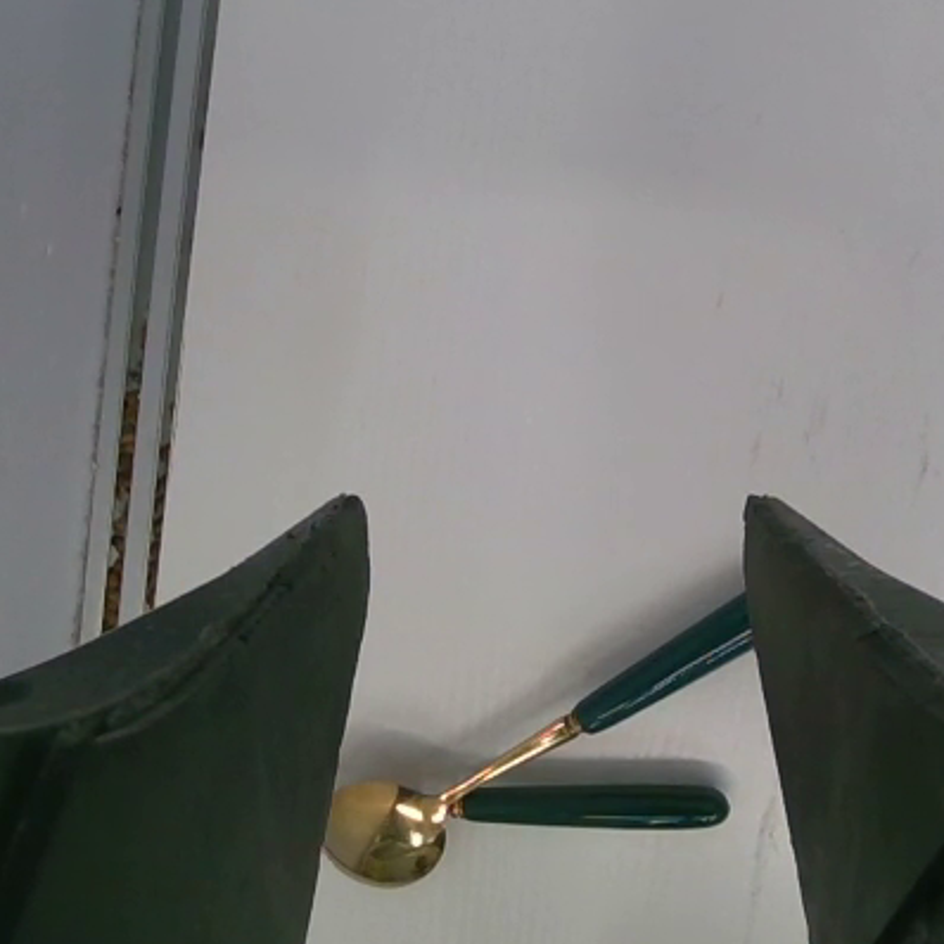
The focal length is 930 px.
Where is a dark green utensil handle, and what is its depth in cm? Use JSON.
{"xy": [563, 807], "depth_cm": 29.4}
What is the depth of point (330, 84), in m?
0.307
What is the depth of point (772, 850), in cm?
28.8
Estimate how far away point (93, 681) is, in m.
0.078
